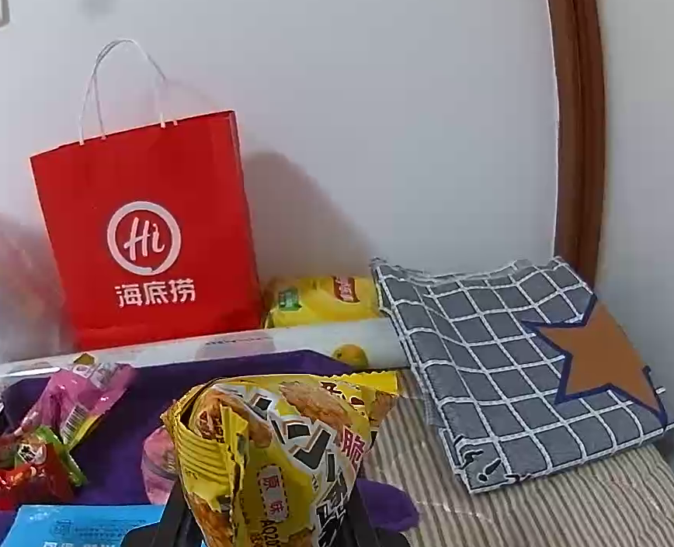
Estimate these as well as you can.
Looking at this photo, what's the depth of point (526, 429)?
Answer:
The distance between the lens and point (526, 429) is 371 millimeters.
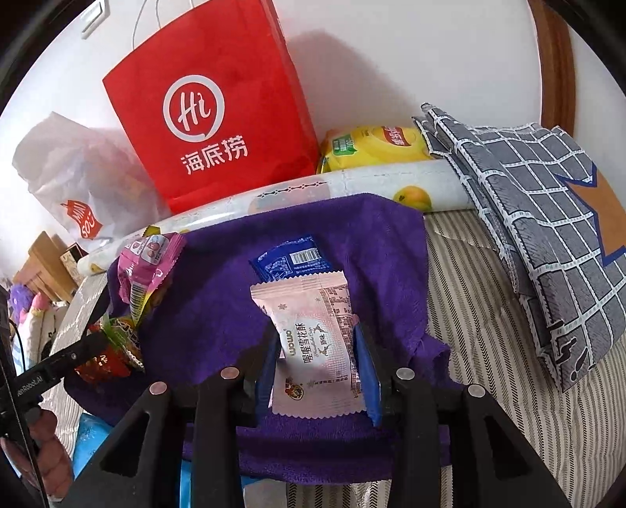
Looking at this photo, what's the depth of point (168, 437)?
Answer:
The distance between the lens and point (168, 437) is 46 millimeters.
